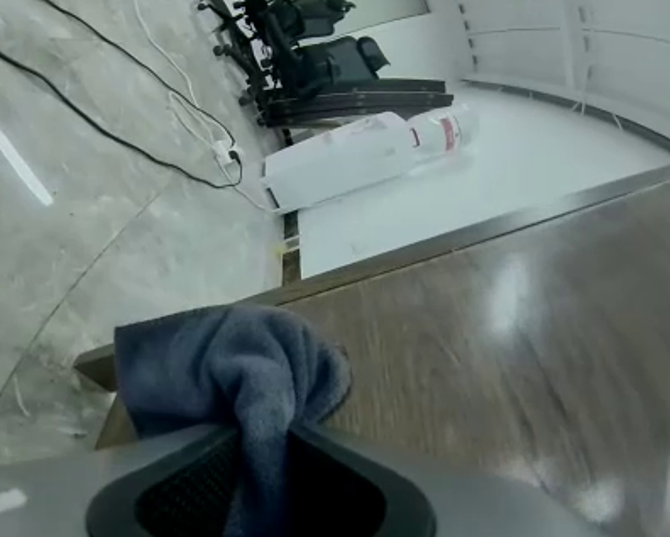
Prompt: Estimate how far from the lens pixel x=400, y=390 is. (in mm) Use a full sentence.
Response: In this image, the depth of pixel x=400, y=390 is roughly 104 mm.

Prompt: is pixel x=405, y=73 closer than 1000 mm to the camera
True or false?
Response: False

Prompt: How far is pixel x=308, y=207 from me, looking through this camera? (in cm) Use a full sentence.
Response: Pixel x=308, y=207 is at a depth of 152.1 cm.

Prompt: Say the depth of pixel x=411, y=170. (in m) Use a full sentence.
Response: Seen from the camera, pixel x=411, y=170 lies at a depth of 1.476 m.

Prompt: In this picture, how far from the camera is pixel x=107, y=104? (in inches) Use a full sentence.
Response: In camera coordinates, pixel x=107, y=104 has a depth of 13.2 in.

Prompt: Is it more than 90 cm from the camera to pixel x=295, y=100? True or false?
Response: True

